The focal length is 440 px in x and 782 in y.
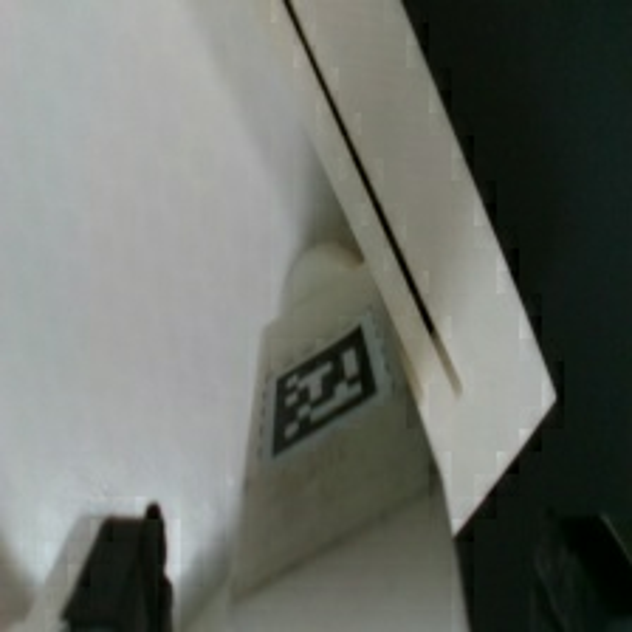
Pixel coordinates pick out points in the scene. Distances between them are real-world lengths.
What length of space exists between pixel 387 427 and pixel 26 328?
0.413ft

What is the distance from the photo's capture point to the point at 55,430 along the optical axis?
5.83 inches

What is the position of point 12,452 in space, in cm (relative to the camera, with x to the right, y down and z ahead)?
(-10.3, 2.7, 14.9)

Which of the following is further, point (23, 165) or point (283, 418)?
point (23, 165)

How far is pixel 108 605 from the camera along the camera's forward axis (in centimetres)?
6.6

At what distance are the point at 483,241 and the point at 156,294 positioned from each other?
0.324 feet

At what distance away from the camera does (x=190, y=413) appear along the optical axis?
14.9cm

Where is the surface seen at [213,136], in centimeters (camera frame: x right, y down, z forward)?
(-3.3, -3.0, 13.5)

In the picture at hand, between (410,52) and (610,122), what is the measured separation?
0.256 feet

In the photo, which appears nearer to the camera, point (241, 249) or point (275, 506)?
point (275, 506)

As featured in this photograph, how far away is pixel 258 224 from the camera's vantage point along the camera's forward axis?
140 mm

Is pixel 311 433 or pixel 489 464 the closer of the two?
pixel 311 433

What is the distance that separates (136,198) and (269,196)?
0.132 ft

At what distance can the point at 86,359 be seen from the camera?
0.474ft

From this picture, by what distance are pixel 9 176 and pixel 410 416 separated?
12.9cm

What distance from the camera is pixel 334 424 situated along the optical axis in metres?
0.078

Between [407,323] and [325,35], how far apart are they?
47 millimetres

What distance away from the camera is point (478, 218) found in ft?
0.385

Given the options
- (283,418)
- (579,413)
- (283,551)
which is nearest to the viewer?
(283,551)

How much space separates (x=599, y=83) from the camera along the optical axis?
0.140 metres

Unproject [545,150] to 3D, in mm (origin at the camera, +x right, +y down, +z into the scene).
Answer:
(72, -29, 143)

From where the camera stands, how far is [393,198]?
0.116 metres

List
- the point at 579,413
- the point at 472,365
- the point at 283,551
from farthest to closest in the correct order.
the point at 579,413 → the point at 472,365 → the point at 283,551
